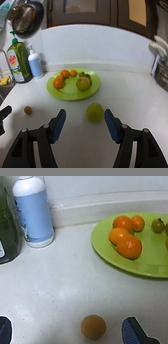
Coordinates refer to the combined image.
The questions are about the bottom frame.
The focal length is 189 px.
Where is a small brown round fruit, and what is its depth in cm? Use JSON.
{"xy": [93, 327], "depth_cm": 18.9}
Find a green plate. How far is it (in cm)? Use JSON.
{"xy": [158, 268], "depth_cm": 26.0}
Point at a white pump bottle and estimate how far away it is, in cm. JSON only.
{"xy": [33, 209], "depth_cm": 31.1}
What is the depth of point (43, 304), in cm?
25.1
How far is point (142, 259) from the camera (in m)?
0.291
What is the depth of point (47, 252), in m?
0.352
